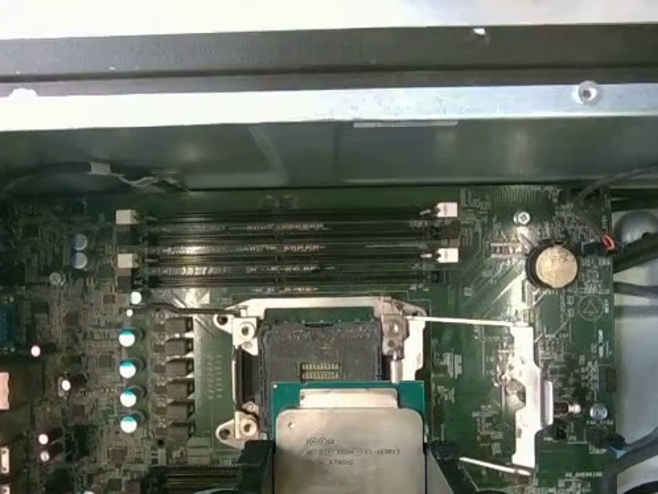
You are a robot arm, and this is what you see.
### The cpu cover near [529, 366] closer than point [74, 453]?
Yep

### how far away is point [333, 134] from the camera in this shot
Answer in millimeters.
About 161 mm

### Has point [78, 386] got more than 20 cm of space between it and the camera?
Yep

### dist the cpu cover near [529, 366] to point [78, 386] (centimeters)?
About 20.7 cm

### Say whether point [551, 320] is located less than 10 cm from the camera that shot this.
Nope

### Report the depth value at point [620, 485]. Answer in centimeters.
About 26.4 cm

